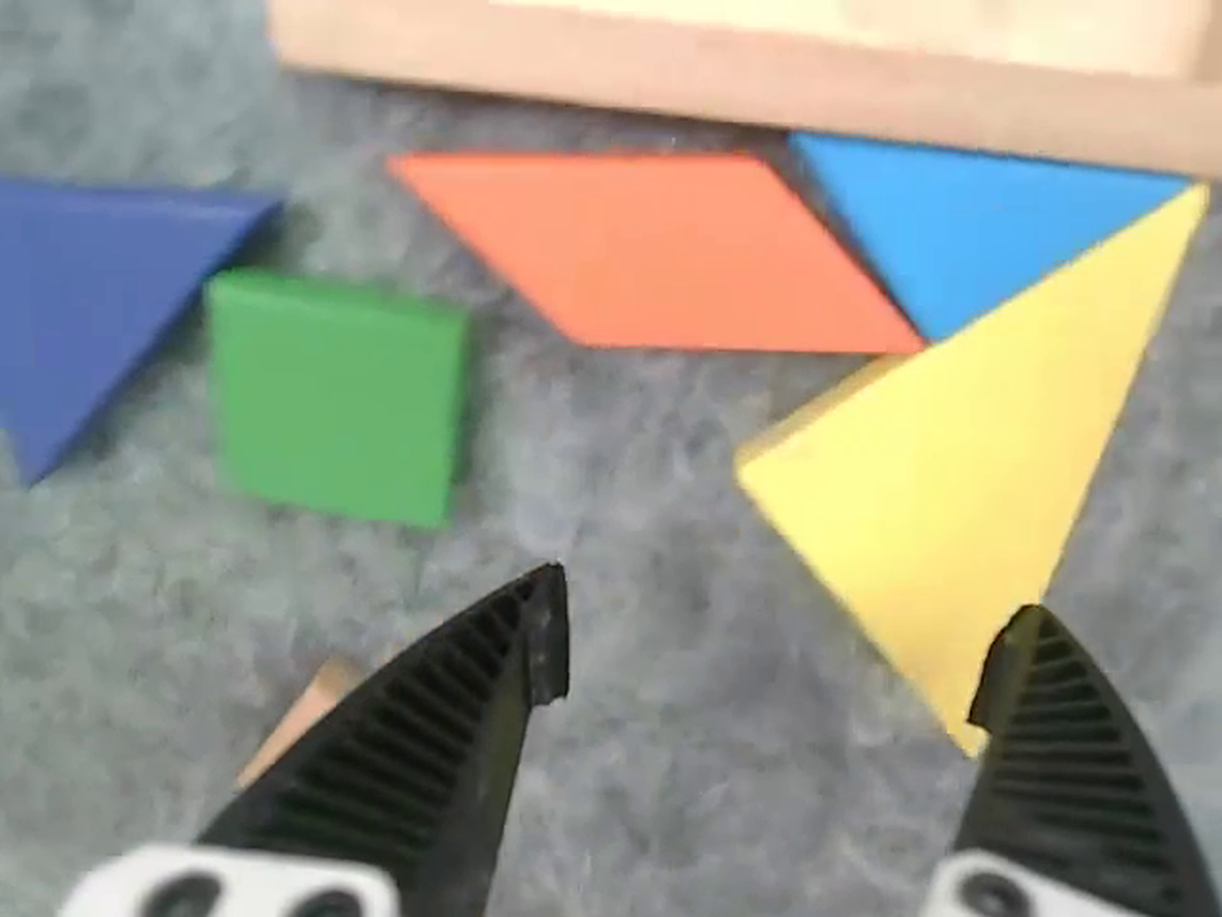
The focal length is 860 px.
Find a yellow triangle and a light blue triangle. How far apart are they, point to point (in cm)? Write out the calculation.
Yellow triangle: pixel (974, 478), depth ≈ 12.8 cm
Light blue triangle: pixel (974, 220), depth ≈ 11.3 cm
Offset across the image ≈ 3.5 cm
Depth offset = 12.8 - 11.3 = 1.5 cm
Distance = √(offset across the image² + depth offset²) = √(3.5² + 1.5²) = 3.8 cm
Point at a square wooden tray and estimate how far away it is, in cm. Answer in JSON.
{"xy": [764, 79], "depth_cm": 10.9}
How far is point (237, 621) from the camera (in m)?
0.161
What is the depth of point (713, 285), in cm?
11.9
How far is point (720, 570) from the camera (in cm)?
15.0
